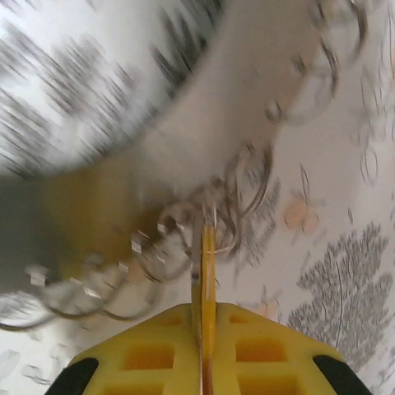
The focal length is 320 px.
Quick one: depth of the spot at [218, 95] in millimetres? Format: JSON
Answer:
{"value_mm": 80}
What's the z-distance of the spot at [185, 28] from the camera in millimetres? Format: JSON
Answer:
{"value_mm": 69}
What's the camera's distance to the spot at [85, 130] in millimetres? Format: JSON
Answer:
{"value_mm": 70}
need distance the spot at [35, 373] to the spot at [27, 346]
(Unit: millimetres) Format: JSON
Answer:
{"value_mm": 12}
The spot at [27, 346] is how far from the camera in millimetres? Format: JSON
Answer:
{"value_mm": 88}
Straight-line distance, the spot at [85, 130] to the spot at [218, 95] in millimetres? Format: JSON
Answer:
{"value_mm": 33}
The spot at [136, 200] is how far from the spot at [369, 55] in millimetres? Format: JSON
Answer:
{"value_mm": 83}
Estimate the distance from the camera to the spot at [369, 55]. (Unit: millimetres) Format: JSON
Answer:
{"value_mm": 98}
